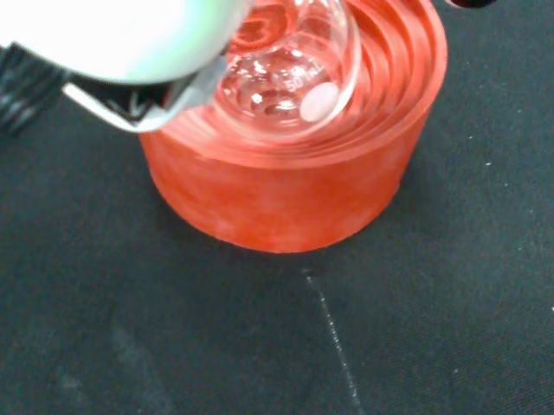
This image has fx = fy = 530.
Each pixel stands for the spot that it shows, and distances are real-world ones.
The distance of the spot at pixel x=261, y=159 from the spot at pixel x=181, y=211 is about 2.0 inches.
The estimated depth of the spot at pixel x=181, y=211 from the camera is 6.7 inches.
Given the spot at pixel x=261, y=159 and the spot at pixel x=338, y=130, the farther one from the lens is the spot at pixel x=338, y=130.
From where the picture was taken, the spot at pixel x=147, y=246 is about 6.7 inches away.
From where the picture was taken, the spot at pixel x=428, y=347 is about 6.1 inches away.
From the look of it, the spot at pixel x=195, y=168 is 5.4 inches from the camera.
